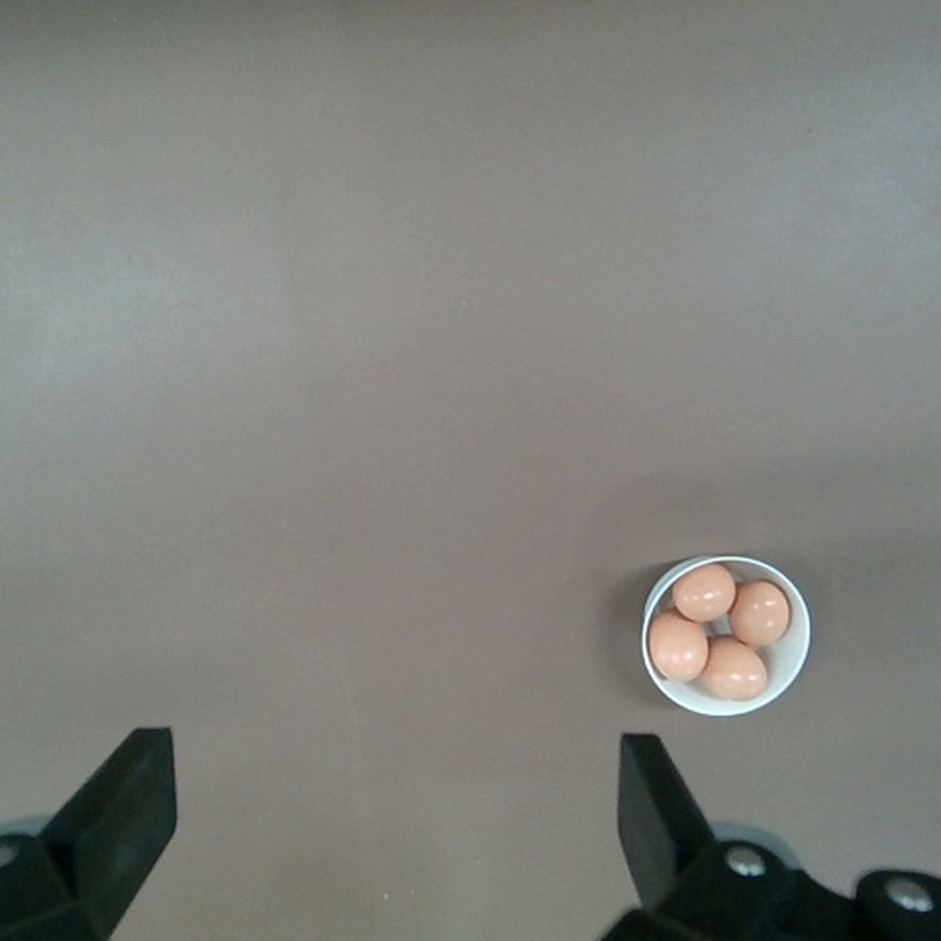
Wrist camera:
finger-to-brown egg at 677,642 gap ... 406 mm
